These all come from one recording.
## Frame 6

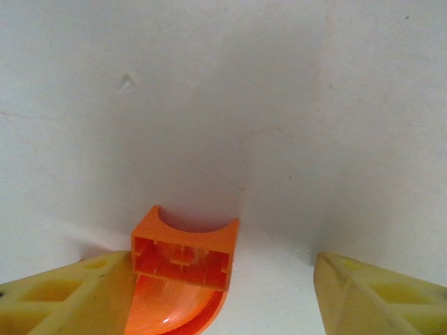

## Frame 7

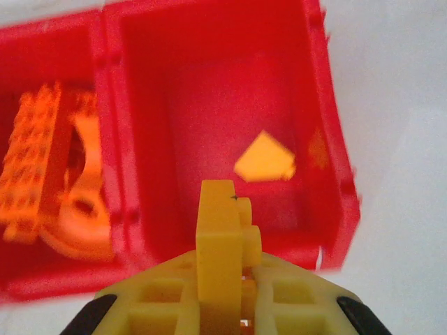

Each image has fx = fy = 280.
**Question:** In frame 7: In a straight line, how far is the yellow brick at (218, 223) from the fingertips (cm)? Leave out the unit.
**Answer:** 4.0

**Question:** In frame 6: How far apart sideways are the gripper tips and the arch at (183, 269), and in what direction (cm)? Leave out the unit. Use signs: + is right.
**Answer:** -1.4

